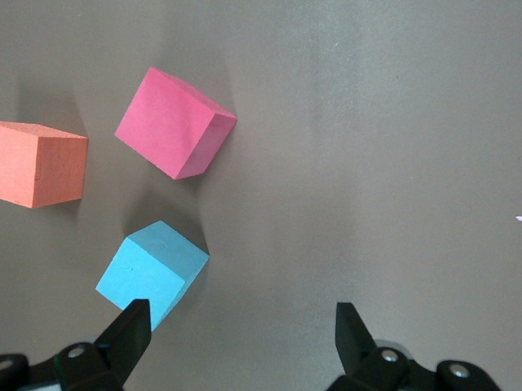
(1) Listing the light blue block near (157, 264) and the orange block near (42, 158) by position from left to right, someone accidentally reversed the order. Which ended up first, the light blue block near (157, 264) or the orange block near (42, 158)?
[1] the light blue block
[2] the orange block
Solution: [1] the light blue block
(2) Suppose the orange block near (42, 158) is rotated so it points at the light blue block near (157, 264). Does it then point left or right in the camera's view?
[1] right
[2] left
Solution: [1] right
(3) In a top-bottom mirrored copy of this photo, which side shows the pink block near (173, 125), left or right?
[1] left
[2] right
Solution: [1] left
